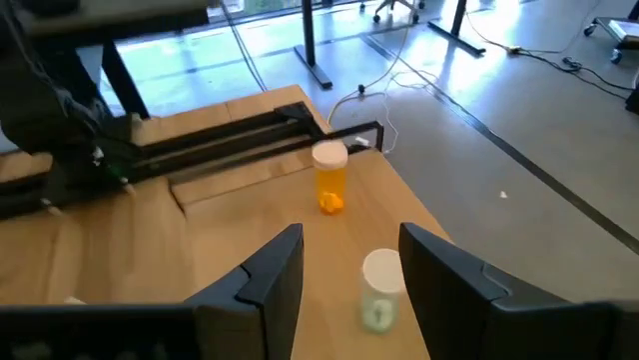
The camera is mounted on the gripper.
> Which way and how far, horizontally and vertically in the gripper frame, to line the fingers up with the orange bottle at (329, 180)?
Left by 0.008 m, then down by 0.033 m
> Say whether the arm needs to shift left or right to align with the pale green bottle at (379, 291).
Right
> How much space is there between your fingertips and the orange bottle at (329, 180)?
Roughly 0.145 m
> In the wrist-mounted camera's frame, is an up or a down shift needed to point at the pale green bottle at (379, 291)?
Down
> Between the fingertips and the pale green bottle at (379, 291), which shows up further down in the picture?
The pale green bottle at (379, 291)
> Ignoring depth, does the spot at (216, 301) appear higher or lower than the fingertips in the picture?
Lower
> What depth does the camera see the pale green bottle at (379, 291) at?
Roughly 0.166 m
